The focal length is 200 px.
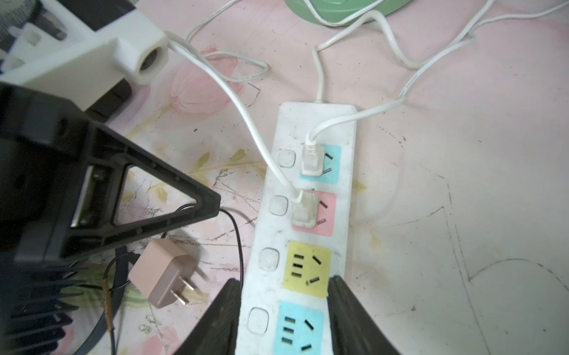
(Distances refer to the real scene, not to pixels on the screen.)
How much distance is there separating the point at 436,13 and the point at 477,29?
4.8cm

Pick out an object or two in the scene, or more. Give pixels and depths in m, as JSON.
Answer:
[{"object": "yellow socket", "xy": [306, 268], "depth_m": 0.159}, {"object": "strip", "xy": [292, 123], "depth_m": 0.202}, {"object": "smooth pinkish adapter", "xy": [159, 276], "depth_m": 0.181}]

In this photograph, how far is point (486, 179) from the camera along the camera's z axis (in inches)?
7.23

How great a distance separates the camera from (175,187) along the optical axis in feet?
0.421

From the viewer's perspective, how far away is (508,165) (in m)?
0.184

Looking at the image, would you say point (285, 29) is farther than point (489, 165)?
Yes

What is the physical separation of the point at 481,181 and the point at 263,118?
0.226 m

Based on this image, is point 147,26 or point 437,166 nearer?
point 147,26

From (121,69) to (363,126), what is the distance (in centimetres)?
21.1

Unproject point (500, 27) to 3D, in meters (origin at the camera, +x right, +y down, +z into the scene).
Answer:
(0.250, -0.157, 0.227)

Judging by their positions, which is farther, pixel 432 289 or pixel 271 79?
pixel 271 79

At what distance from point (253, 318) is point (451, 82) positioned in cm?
29.3

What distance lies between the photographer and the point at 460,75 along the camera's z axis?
0.713ft

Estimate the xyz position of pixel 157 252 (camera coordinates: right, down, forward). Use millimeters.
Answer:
(-117, 68, 188)

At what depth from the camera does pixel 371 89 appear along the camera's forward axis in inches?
9.06

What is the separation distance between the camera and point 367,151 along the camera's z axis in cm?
20.9

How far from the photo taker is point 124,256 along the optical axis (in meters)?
0.217

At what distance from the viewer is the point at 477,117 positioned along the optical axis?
20.1 cm
